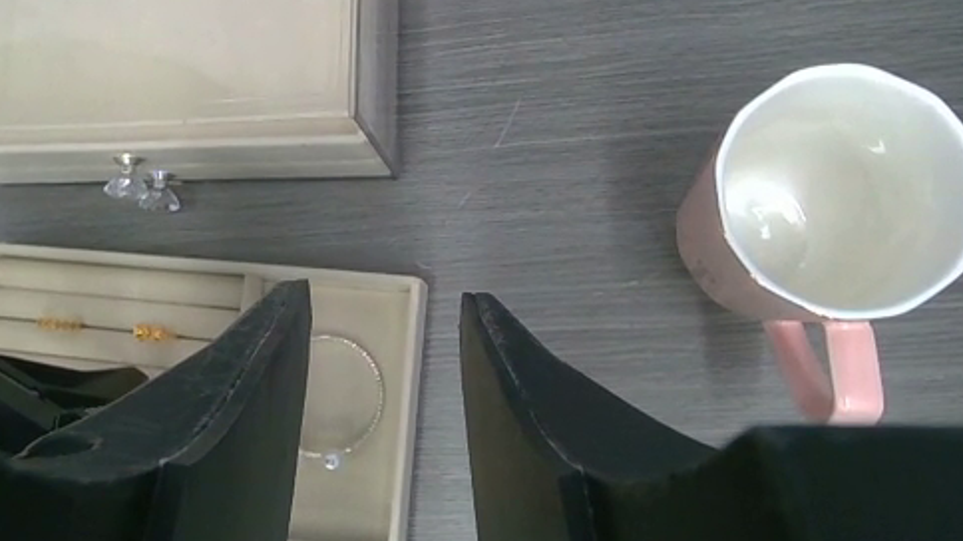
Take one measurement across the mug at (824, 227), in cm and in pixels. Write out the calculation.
Real size ≈ 7.8 cm
Edges: (709, 160), (935, 293)
Size in the image = √((935 − 709)² + (293 − 160)²) = 262 px
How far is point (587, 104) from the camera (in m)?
0.380
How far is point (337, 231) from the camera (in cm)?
38.7
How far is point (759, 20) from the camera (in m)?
0.375
